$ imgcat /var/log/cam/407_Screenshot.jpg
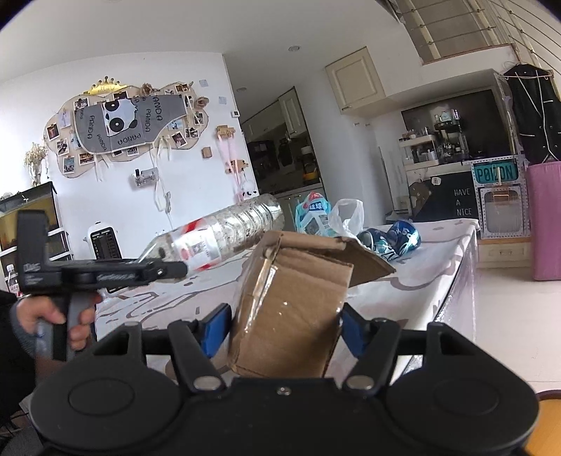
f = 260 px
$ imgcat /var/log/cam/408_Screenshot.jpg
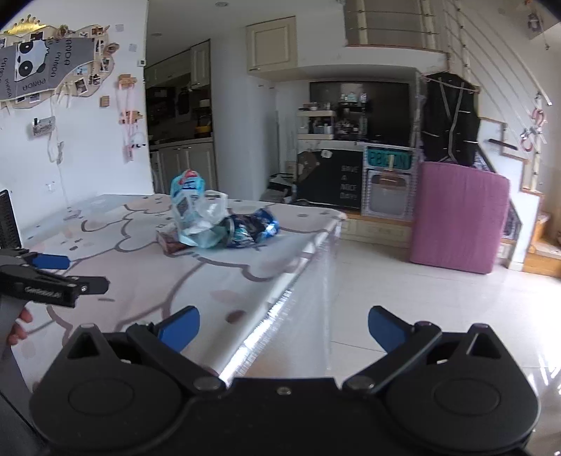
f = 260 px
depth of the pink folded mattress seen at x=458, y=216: 5 feet
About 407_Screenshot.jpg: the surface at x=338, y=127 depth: 7 feet
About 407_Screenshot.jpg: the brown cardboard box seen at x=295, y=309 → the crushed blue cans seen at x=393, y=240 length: 1 foot
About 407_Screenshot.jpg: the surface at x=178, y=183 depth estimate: 4 feet
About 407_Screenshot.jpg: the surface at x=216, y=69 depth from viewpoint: 5 feet
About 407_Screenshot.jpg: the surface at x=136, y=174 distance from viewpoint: 4 feet
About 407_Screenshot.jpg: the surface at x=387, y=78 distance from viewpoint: 6 feet
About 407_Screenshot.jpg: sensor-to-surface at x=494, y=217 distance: 5 feet
